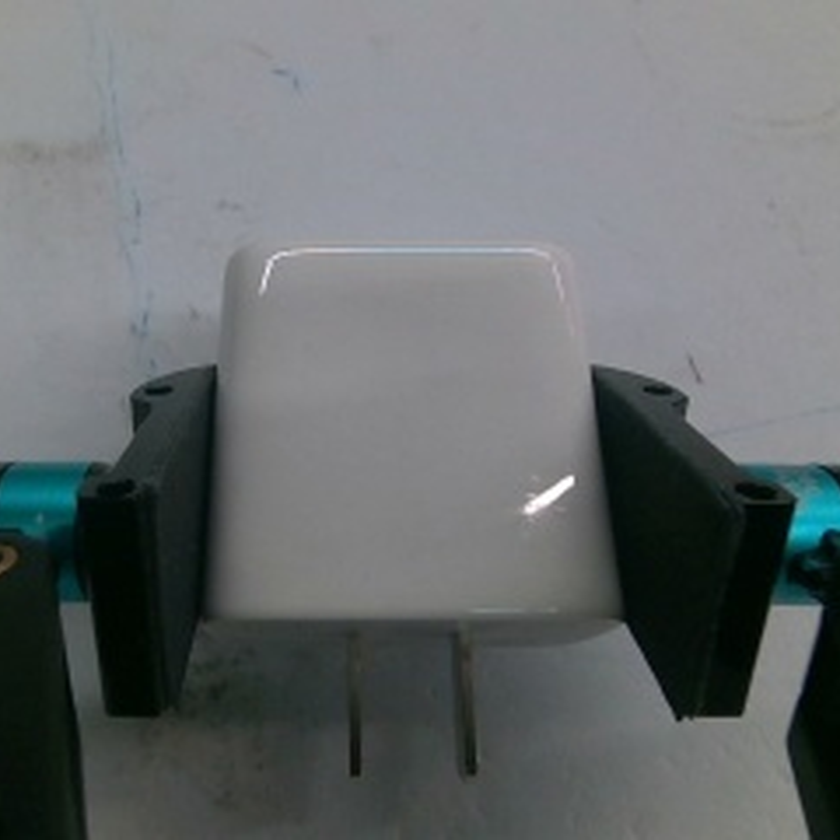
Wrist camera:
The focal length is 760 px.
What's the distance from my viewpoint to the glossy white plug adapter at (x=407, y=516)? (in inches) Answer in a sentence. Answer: In this image, the depth of the glossy white plug adapter at (x=407, y=516) is roughly 3 inches.
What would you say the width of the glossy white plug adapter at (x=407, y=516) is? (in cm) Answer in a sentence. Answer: The glossy white plug adapter at (x=407, y=516) measures 4 centimetres across.
